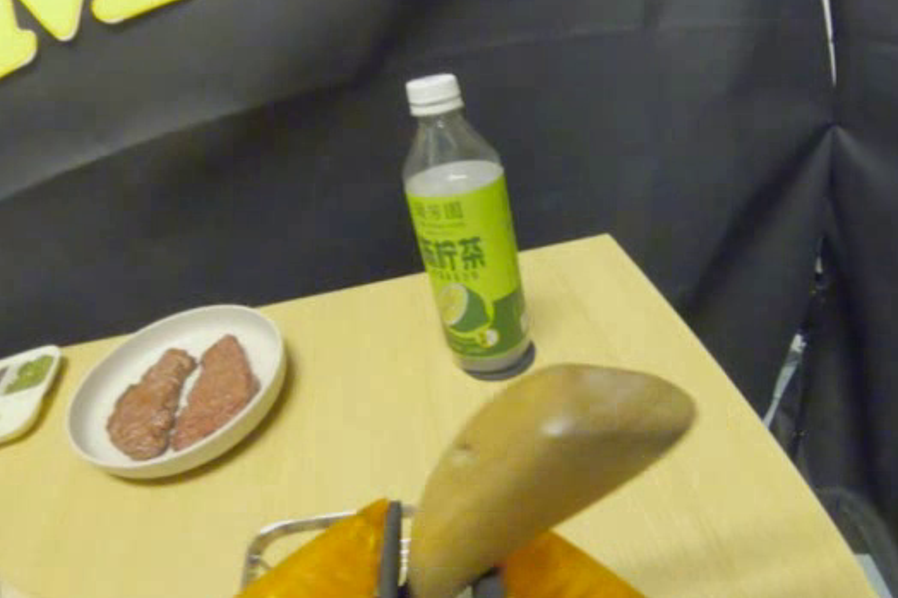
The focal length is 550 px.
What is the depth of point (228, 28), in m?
0.515
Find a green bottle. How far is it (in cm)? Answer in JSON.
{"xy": [451, 170], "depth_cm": 30.9}
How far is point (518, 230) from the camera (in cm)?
65.7
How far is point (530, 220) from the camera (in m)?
0.651
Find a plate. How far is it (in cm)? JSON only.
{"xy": [185, 333], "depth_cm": 47.8}
